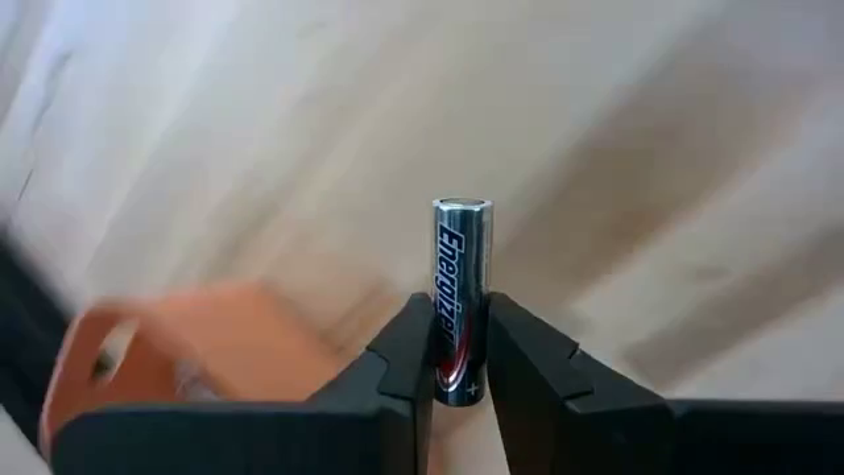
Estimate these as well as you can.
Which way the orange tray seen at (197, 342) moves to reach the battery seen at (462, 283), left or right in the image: right.
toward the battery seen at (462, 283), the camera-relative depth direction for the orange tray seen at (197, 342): closer
